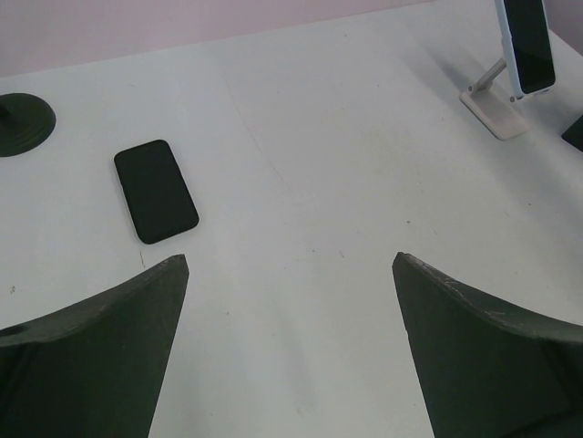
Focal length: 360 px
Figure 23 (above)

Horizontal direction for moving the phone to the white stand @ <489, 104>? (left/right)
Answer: right
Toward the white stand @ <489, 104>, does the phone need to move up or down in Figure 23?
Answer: up
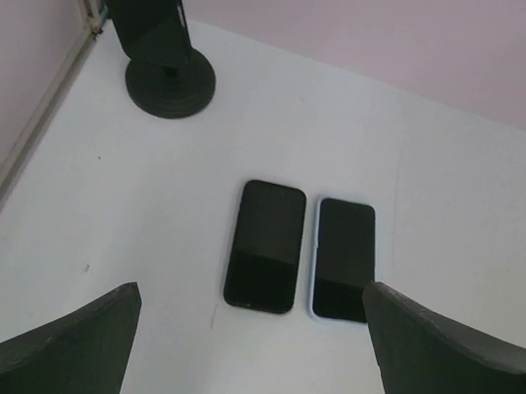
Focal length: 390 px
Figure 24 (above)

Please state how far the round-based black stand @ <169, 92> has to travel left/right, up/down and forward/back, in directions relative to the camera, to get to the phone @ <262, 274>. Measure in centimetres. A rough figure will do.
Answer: 11 centimetres to the right, then 21 centimetres down, then 5 centimetres back
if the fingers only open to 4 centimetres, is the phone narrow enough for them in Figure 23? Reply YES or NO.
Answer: NO
